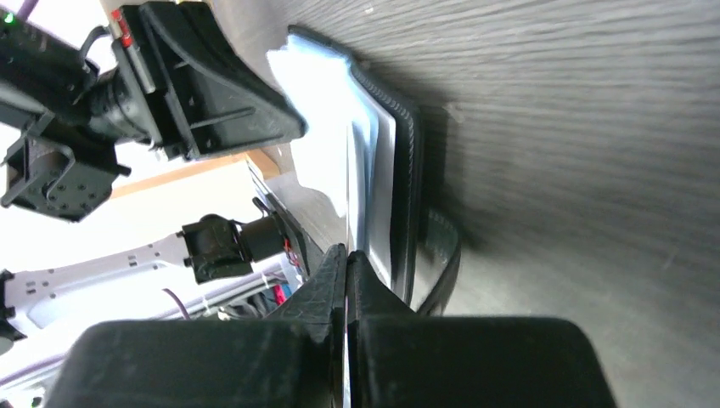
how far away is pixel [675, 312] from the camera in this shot Approximately 77 mm.
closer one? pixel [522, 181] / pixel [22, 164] Closer: pixel [522, 181]
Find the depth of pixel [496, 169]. It's roughly 111 mm from the lens.
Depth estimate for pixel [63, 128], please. Close to 285 mm.
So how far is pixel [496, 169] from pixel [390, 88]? Approximately 56 mm.
